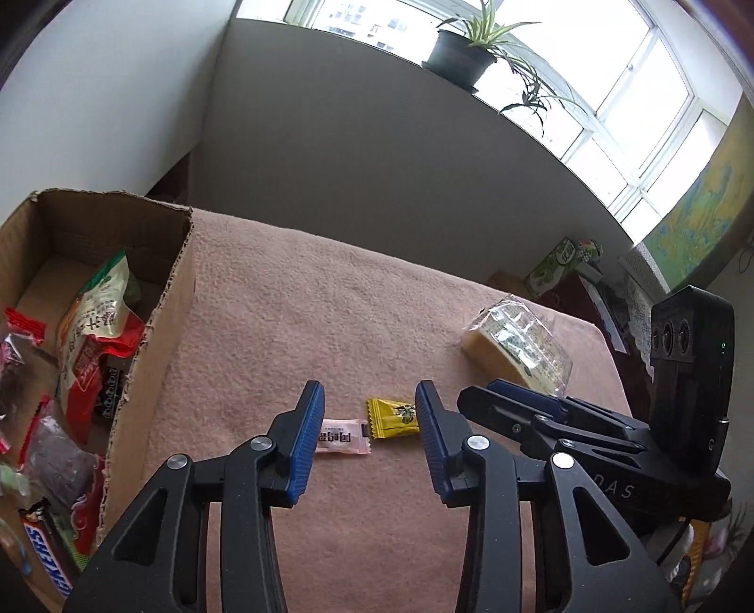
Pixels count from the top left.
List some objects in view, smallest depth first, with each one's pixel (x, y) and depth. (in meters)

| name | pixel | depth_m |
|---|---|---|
| pink candy packet | [347, 436] | 0.161 |
| yellow candy packet | [388, 418] | 0.177 |
| clear plastic food package | [506, 339] | 0.231 |

